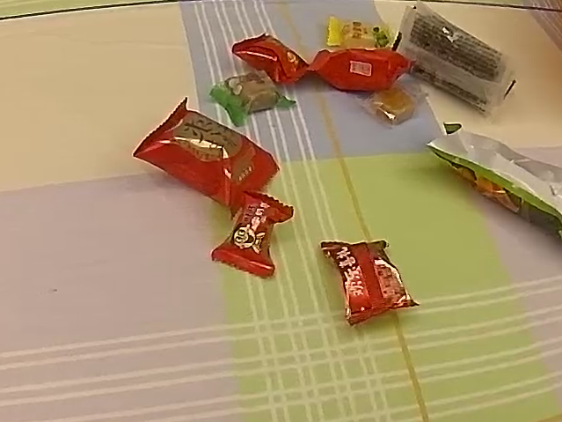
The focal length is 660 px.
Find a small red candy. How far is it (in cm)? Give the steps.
Pixel: (251, 234)
Edges: (240, 270), (265, 193)
Size in pixels = sqrt((265 - 240)**2 + (270 - 193)**2) = 81 px
Real size ~ 3.9 cm
Distance = focal length * real size / size in pixels = 660 * 3.9 / 81 = 31.8 cm
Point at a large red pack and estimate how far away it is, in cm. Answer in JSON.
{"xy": [204, 152], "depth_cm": 32.0}
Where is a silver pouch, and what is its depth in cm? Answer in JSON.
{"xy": [525, 182], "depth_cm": 35.2}
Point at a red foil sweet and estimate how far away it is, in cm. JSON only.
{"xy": [364, 281], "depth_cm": 30.8}
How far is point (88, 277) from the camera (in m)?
0.303
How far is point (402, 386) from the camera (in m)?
0.297
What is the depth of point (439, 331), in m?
0.316
